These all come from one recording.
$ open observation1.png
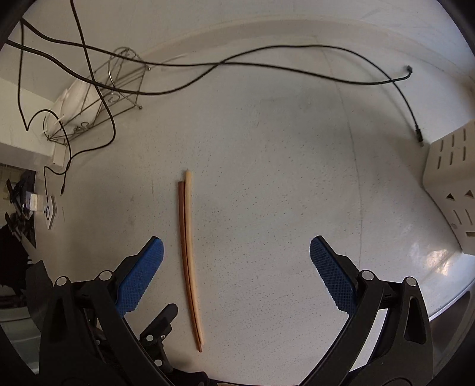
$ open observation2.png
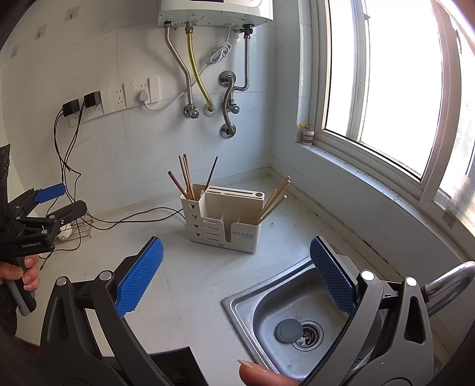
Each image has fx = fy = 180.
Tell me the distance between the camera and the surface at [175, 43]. It's roughly 43.0 centimetres from the lens.
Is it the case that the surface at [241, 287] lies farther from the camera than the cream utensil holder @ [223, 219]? no
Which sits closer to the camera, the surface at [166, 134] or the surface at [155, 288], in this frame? It's the surface at [155, 288].
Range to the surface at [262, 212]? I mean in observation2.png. Around 45.6 centimetres.
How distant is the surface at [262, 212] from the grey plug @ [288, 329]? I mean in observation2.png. About 38.0 centimetres apart.
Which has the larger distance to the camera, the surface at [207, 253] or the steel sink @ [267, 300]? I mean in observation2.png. Probably the surface at [207, 253].
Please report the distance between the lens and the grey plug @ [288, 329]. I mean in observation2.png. It's 41.0 centimetres away.
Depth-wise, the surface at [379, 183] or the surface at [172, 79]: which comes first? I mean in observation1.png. That would be the surface at [379, 183].
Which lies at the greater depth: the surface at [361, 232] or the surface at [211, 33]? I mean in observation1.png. That's the surface at [211, 33].
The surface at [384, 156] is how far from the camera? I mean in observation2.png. Looks like 41.4 centimetres.
